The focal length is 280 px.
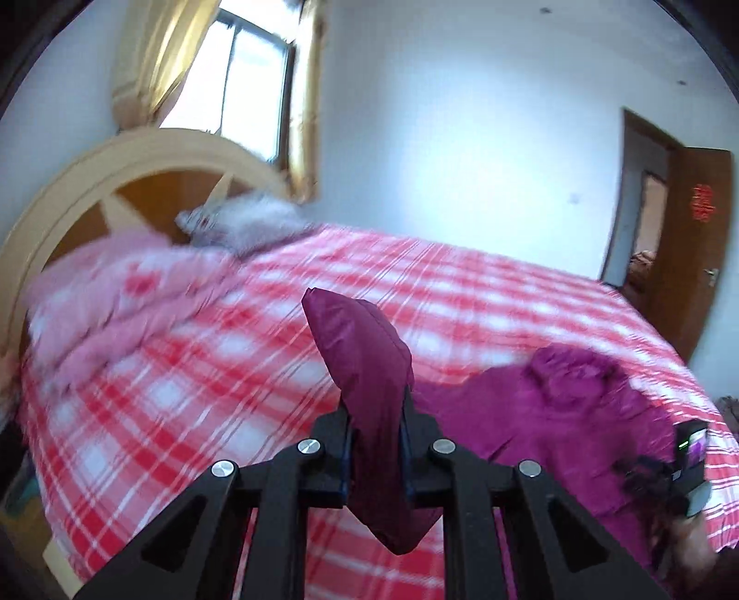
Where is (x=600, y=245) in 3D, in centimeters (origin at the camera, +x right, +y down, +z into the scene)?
(192.8, -61.4, 177.2)

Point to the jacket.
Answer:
[554,416]

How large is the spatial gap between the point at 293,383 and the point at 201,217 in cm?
86.6

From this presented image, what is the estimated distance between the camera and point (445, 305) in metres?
0.694

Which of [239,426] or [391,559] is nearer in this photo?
[391,559]

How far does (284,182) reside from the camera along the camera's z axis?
61.21 inches

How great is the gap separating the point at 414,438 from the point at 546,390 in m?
0.395

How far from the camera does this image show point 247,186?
122.2 centimetres

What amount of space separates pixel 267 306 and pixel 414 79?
2.243 metres

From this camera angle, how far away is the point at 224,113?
1081mm

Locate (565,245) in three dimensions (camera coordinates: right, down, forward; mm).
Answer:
(1583, -595, 1887)

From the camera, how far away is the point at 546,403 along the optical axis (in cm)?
35.8

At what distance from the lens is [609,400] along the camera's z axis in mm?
364

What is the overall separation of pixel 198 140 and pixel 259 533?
1.297 m

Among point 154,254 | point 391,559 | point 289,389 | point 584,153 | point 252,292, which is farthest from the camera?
point 584,153

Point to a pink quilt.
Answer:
[116, 286]

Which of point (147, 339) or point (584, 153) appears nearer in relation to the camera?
point (147, 339)

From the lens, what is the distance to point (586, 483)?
0.234 meters

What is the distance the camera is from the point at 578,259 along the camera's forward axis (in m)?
1.892
